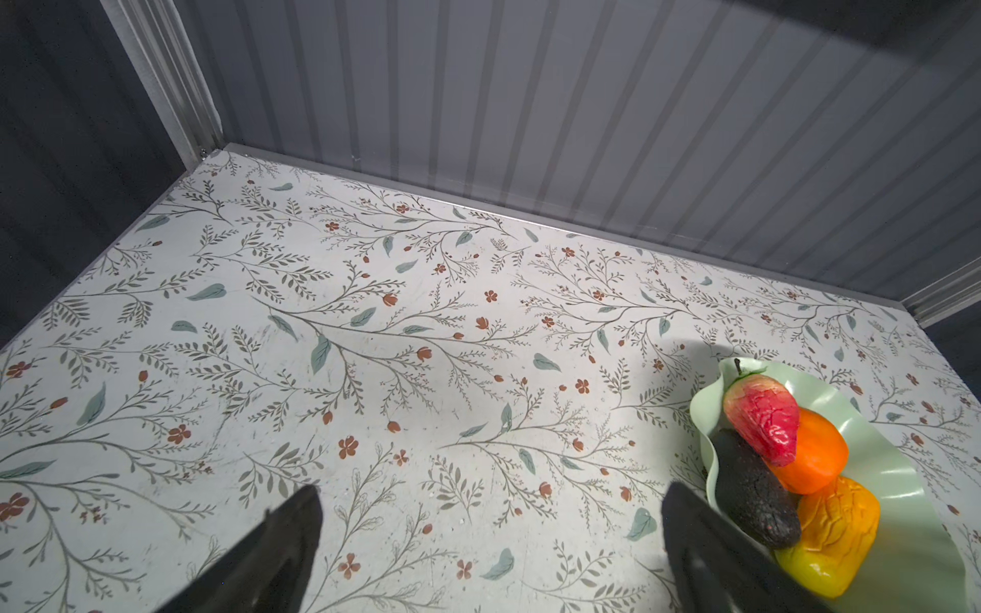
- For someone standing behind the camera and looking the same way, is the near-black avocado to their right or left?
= right
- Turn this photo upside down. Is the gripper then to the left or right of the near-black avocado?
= right
